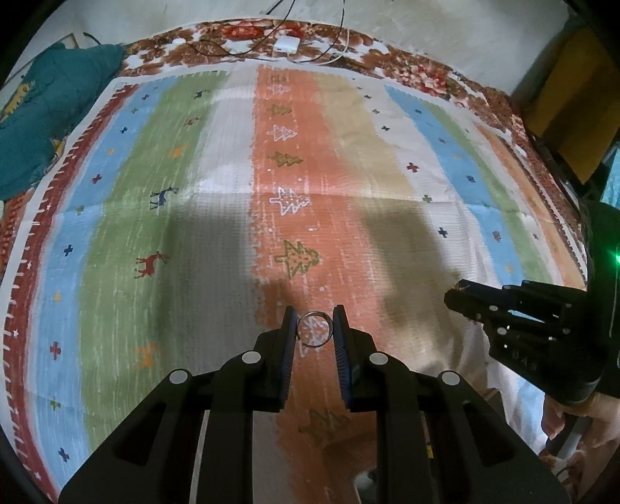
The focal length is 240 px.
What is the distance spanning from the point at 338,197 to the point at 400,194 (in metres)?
0.09

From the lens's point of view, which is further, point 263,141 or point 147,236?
point 263,141

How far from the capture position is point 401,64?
1.880 ft

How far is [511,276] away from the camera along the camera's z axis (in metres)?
0.28

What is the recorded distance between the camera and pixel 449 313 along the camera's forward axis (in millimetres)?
227

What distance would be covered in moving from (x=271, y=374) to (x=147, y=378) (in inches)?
5.99

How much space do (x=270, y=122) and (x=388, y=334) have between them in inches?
12.72

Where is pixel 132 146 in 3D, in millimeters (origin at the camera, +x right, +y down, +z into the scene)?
(-266, -160, 245)

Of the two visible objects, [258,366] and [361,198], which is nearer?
[258,366]

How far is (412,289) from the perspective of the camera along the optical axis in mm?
232

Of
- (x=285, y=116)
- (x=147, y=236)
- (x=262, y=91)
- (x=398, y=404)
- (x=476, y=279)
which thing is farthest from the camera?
(x=262, y=91)

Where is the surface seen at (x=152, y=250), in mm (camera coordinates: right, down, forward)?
(-155, -6, 190)

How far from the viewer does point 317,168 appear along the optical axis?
28.2cm

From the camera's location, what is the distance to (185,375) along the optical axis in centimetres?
6.1

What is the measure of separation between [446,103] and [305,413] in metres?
0.86

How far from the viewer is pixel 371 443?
15.3 centimetres

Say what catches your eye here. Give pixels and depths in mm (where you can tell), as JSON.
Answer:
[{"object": "thin silver ring", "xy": [316, 330]}, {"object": "striped cloth", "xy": [217, 217], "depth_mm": 222}, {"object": "teal garment", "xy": [50, 113]}, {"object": "white charger", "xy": [287, 44]}]

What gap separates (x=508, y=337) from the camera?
9.5cm
